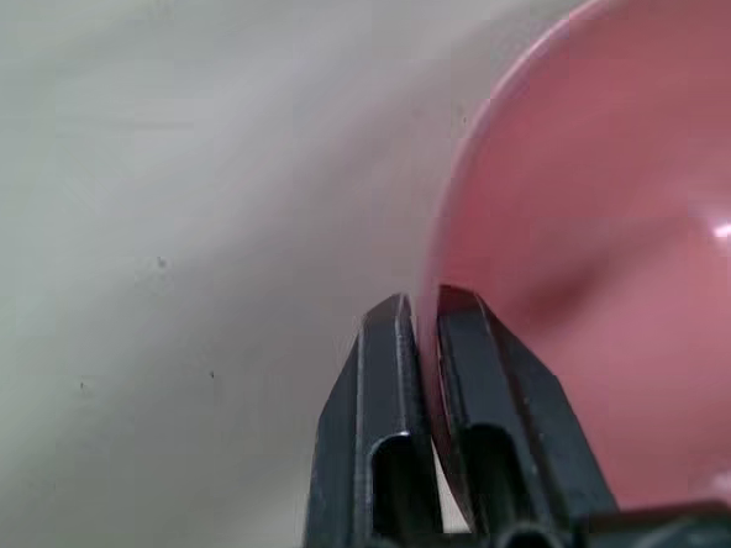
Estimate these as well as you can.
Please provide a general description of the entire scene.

A black gripper reaches in from the bottom of the view, with its jaws on either side of the rim of a glossy pink bowl. The bowl occupies the right side of the photo, while the rest is a pale, whitish surface with a few small dark specks.

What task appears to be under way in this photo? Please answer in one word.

Grasping

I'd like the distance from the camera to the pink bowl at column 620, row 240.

~12.0 cm

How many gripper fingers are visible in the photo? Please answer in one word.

Two

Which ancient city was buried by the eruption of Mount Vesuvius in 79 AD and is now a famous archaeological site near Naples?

The city was Pompeii.

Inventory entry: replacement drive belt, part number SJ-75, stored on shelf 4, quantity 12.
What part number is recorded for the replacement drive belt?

The recorded part number is SJ-75.

